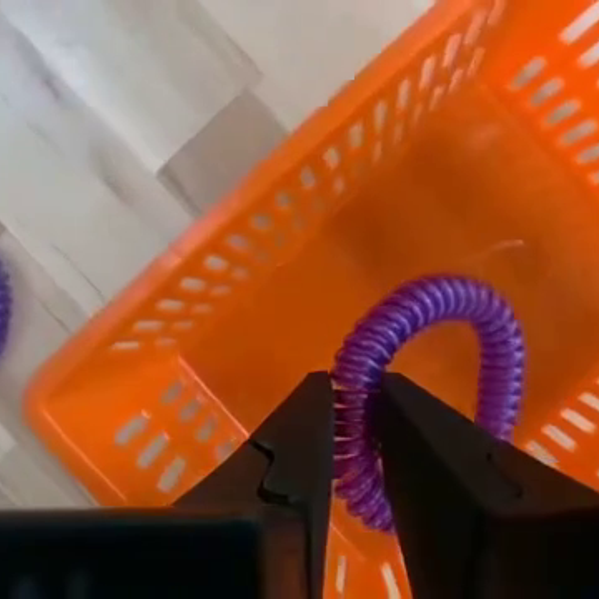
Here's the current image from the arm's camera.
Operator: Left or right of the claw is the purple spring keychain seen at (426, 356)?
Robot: right
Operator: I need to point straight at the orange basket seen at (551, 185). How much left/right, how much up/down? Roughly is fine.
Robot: right: 61 millimetres / up: 32 millimetres
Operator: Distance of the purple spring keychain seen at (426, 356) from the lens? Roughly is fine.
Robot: 164 millimetres
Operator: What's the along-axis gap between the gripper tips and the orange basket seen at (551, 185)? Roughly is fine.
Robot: 65 millimetres
